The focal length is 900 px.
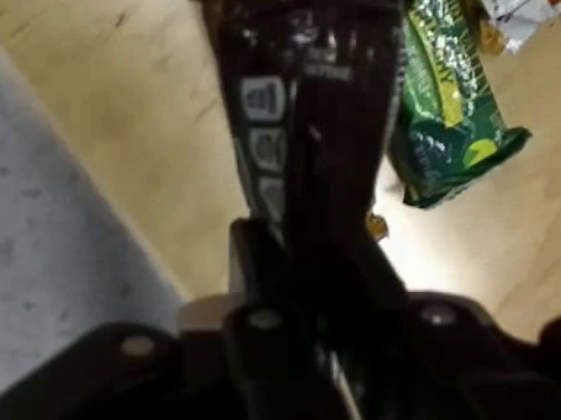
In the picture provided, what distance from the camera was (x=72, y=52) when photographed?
1.120 ft

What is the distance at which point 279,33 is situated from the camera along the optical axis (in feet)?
0.464

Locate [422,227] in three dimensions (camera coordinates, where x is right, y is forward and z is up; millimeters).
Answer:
(58, 393, -7)

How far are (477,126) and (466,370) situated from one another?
10.06 inches

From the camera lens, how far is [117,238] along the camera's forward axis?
20.5 centimetres

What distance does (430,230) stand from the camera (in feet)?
1.292

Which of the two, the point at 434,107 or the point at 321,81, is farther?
the point at 434,107

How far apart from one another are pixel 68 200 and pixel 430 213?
0.221m

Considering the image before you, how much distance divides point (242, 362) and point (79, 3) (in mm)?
258

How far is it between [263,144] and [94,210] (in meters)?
0.070

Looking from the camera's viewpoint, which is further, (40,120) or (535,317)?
(535,317)

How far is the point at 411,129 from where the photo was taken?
35.5cm

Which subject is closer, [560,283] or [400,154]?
[400,154]

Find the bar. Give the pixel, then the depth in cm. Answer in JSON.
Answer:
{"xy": [313, 69], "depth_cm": 14.2}

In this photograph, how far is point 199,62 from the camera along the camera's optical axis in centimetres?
35.5

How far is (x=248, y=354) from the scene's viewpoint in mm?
114

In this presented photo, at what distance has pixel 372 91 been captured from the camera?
0.476ft

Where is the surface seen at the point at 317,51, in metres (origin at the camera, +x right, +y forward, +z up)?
(0.005, 0.142, 0.025)
